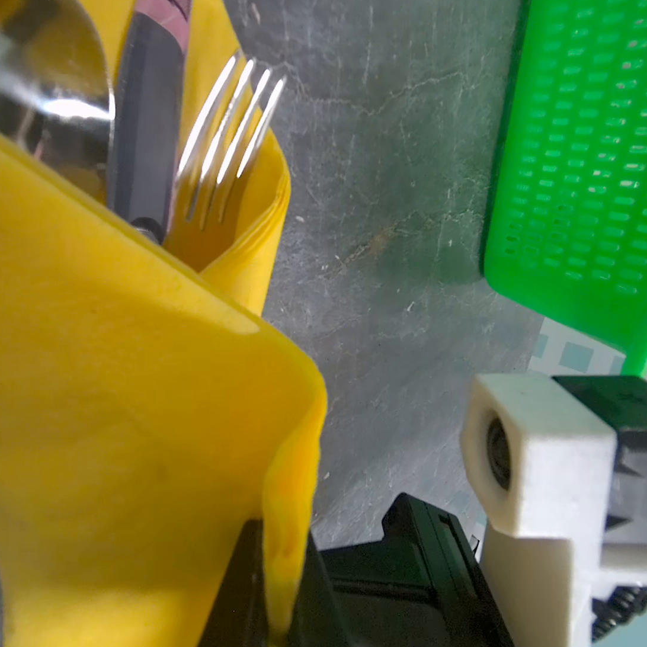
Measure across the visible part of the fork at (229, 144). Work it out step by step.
Actual size: about 2.0 cm
Opposite edges: (192, 126), (255, 157)
Apparent size = sqrt((255 - 192)^2 + (157 - 126)^2) = 70 px
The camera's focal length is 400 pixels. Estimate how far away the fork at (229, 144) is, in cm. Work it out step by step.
Depth = focal length * actual size / apparent size = 400 * 2.0 / 70 = 11.4 cm
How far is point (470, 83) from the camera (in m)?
0.196
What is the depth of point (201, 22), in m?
0.093
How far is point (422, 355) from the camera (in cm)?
24.5
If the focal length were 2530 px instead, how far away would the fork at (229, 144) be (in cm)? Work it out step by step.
Depth = focal length * actual size / apparent size = 2530 * 2.0 / 70 = 72.3 cm
